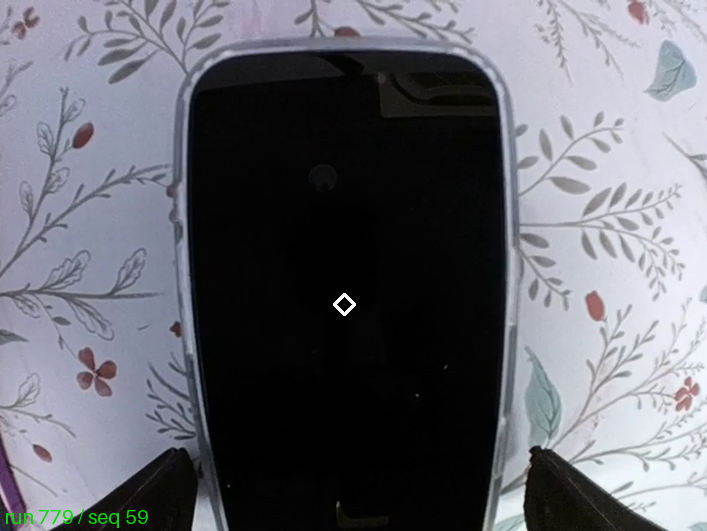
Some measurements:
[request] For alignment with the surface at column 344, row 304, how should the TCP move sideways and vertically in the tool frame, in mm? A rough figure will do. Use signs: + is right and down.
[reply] -3, -45
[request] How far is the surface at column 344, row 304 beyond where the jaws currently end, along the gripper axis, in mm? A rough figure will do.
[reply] 11
